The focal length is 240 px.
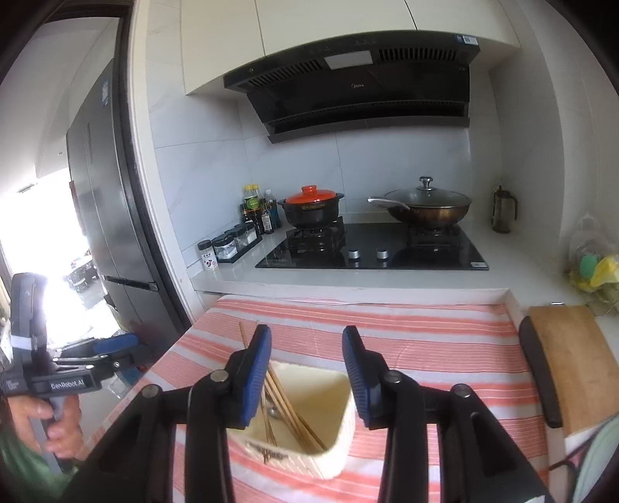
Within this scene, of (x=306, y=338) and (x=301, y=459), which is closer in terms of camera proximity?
(x=301, y=459)

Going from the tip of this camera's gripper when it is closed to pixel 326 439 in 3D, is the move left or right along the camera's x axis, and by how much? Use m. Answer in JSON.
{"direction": "right", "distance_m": 0.030}

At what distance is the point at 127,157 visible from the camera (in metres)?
0.580

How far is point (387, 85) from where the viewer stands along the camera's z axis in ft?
2.124

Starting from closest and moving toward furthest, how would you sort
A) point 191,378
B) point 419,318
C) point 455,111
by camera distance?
point 191,378
point 419,318
point 455,111

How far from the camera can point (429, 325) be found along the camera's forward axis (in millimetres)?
487

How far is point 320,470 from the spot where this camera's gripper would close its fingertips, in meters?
0.226

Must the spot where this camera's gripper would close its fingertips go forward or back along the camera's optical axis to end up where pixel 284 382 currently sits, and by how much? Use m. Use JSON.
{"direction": "forward", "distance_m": 0.202}

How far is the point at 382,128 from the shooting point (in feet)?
2.854

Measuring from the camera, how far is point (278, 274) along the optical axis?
740 mm

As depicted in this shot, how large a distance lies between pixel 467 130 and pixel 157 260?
1368mm

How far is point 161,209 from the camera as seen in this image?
68.6cm

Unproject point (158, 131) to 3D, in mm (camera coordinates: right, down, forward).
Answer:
(-514, -476, 616)

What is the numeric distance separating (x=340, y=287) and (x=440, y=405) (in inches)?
21.78

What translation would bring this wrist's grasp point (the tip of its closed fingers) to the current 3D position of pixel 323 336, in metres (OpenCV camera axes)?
(0.041, 0.122, 0.401)

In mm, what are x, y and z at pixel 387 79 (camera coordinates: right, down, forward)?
(297, -684, 625)

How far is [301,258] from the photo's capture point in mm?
812

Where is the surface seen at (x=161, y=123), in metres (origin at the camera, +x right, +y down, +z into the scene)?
(-0.514, -0.517, 0.620)

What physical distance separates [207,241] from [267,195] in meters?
0.438

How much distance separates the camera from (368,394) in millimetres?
70

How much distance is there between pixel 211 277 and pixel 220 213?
0.330 metres

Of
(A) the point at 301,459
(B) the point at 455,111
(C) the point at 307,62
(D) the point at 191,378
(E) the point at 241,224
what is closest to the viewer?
(A) the point at 301,459

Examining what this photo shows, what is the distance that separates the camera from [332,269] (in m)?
0.703

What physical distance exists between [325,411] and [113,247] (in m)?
1.204

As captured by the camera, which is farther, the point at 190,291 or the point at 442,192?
the point at 190,291

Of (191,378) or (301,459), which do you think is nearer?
(301,459)

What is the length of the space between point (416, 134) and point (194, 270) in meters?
1.079
